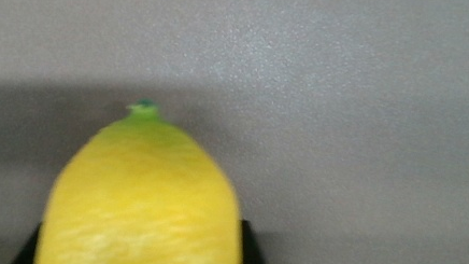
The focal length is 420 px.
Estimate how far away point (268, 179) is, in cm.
15.5
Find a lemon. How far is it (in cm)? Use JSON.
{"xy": [138, 260], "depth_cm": 9.8}
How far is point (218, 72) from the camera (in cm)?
15.4
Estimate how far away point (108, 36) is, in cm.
15.4
